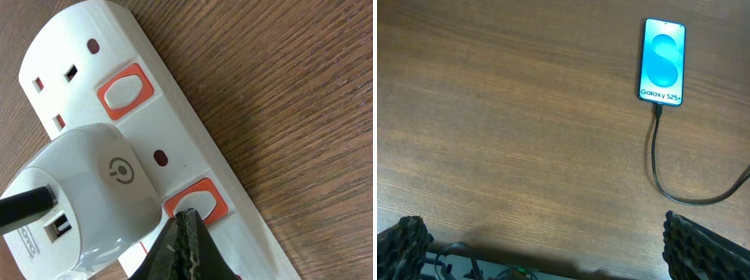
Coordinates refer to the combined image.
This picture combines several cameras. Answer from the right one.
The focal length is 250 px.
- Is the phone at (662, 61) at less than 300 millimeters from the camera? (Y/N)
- N
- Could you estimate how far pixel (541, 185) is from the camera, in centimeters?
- The camera is 37.4 centimeters from pixel (541, 185).
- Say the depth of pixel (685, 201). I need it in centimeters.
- Looks like 40.2 centimeters.
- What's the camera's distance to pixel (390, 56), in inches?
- It's 15.0 inches away.
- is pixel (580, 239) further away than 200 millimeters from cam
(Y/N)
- Y
